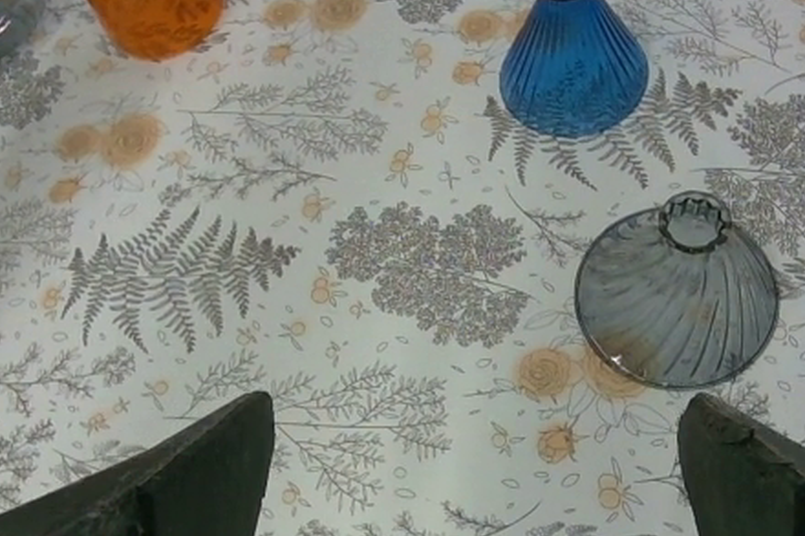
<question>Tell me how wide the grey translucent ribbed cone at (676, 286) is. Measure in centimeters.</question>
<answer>10.4 centimeters</answer>
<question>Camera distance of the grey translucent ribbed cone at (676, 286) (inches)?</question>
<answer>13.8 inches</answer>
